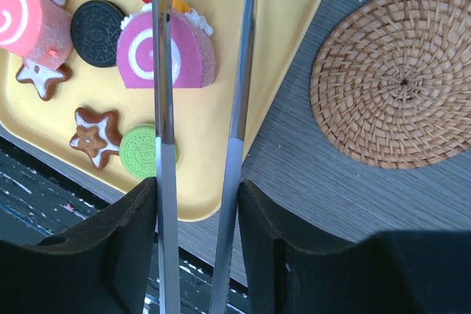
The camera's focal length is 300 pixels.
> The brown iced star cookie located at column 95, row 140 gets reached by a sideways scan starting at the image centre if the scan goes which way, left or right?
[A] left
[B] right
A
> If the pink swirl roll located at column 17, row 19 were slid straight up to the top edge of the photo, would it still be in the right half?
[A] yes
[B] no
B
> If someone looks at a mirrored copy of this photo, which side, right or left, should they search for the pink swirl roll?
[A] left
[B] right
B
> For the longest reach from an image edge to the green disc cookie located at column 137, row 147, should the arm enter from the right or left edge?
[A] left
[B] right
B
> If a wipe transition reveals the image starting from the left edge, is the gripper revealed after or before the green disc cookie located at column 137, row 147?
[A] after
[B] before
A
